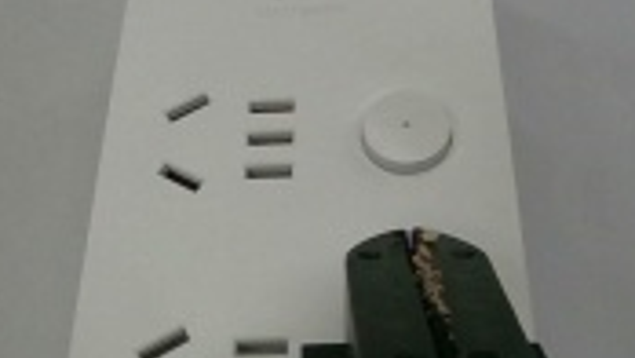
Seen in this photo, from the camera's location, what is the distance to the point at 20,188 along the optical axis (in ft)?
0.53

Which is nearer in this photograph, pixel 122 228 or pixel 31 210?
pixel 122 228

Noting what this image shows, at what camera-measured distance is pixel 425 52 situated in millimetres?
133

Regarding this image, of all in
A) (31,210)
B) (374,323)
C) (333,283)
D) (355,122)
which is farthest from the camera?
(31,210)

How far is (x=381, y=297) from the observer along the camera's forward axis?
0.08 m

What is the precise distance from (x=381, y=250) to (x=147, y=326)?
4.1 centimetres

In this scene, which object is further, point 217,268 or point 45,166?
point 45,166

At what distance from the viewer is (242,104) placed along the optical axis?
13.0 cm

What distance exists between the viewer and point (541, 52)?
6.62 inches

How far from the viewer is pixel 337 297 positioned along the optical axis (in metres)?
0.10

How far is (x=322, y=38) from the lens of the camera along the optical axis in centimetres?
13.6

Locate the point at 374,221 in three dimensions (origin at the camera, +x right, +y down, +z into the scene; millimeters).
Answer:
(8, 6, 118)

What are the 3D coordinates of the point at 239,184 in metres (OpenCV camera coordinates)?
(-0.012, 0.001, 0.123)

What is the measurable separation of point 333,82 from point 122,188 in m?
0.04

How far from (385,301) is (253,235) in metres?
0.04

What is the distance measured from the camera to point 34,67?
0.18 m

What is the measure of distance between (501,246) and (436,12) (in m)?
0.05

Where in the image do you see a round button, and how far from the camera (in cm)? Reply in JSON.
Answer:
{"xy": [403, 129], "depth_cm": 12.3}
